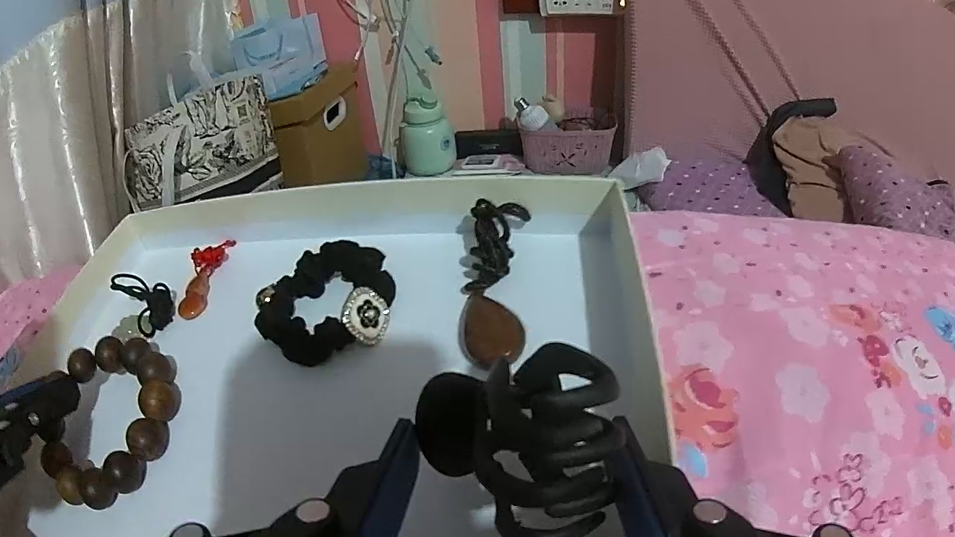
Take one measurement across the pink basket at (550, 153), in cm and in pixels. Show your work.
Real size ≈ 18.1 cm
Edges: (522, 142), (613, 142)
Apparent size = 613 - 522 = 91 px
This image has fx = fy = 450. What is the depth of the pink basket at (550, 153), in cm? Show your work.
Depth = focal length * real size / apparent size = 450 * 18.1 / 91 = 89.5 cm
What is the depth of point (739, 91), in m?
0.710
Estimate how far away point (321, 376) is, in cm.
17.2
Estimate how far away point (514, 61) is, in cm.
82.4
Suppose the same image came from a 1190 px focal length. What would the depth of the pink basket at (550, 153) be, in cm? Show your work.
Depth = focal length * real size / apparent size = 1190 * 18.1 / 91 = 236.7 cm
